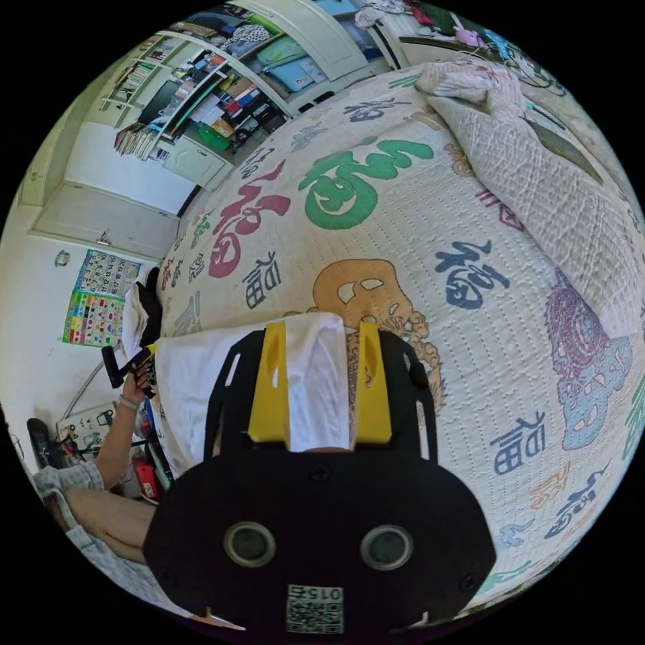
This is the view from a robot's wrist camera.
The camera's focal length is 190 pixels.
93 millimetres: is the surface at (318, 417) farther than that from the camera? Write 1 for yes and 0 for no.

1

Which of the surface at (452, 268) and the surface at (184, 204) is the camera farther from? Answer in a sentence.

It's the surface at (184, 204).

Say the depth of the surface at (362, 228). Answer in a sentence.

I'd say 194 millimetres.

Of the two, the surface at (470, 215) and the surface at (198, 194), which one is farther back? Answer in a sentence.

The farther one is the surface at (198, 194).

